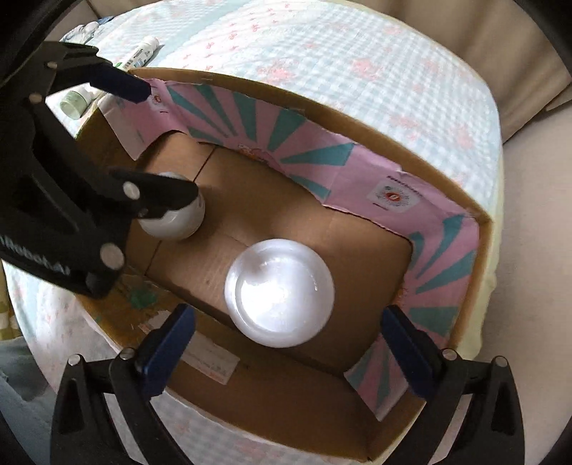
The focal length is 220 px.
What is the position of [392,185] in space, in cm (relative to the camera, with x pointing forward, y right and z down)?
(11.5, 6.2, -3.5)

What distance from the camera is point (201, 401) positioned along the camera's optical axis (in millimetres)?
82

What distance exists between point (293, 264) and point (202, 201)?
92 mm

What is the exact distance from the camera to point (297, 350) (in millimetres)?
167

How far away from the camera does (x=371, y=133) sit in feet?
0.307

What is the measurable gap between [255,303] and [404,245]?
0.137m

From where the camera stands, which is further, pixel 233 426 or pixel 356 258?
pixel 356 258

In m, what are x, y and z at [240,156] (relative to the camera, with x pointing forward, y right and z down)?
(0.192, -0.043, -0.083)

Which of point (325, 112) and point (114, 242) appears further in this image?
point (325, 112)

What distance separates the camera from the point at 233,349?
0.448 ft

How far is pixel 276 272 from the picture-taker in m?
0.129

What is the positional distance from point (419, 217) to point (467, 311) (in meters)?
0.073

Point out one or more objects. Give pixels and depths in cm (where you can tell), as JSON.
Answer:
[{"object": "tube", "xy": [139, 53]}, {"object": "small jar", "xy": [178, 224], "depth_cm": 14.4}, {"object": "large jar", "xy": [280, 293], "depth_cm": 12.7}]

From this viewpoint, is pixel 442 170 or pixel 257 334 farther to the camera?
pixel 442 170

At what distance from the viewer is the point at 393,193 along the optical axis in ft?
0.401

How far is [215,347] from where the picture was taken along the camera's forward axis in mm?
128

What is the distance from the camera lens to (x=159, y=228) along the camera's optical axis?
142 millimetres

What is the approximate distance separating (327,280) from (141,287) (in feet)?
0.460
